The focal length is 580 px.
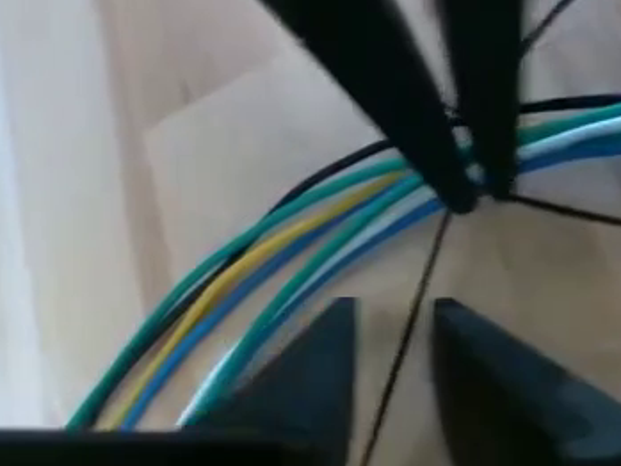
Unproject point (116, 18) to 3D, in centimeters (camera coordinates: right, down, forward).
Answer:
(-5.3, -5.8, 15.8)

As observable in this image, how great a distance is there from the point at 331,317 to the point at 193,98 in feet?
0.246

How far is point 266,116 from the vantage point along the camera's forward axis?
13.1 centimetres

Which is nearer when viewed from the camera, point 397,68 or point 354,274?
point 397,68

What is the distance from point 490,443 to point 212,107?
9.8 cm

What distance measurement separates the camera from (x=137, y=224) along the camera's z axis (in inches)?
5.52

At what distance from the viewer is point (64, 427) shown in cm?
13.6

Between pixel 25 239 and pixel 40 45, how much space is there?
58 millimetres

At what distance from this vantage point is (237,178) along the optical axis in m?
0.131

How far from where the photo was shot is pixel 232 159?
13.2 cm

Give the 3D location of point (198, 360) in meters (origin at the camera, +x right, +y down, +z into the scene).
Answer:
(-0.024, 0.027, 0.126)

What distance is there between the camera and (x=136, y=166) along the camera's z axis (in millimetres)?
144

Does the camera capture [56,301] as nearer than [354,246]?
No

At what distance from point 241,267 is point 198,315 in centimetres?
1.4

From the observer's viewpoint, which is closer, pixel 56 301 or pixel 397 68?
pixel 397 68

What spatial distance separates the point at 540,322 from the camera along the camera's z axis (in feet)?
0.312

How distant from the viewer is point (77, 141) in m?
0.155

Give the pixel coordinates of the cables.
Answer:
(287,237)
